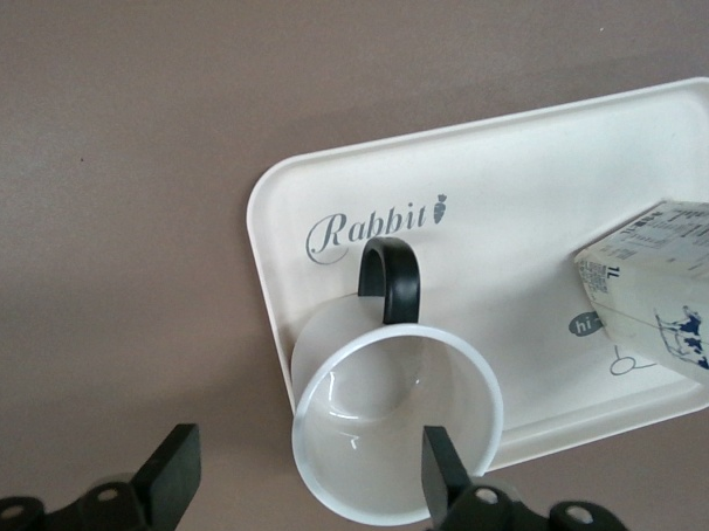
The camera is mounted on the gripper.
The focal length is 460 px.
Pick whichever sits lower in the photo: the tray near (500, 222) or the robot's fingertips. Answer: the robot's fingertips
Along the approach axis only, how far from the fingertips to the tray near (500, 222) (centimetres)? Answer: 12.1
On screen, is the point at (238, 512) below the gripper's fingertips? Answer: yes
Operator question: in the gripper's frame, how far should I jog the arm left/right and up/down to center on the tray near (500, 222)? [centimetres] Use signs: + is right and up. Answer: [10.9, 9.0]
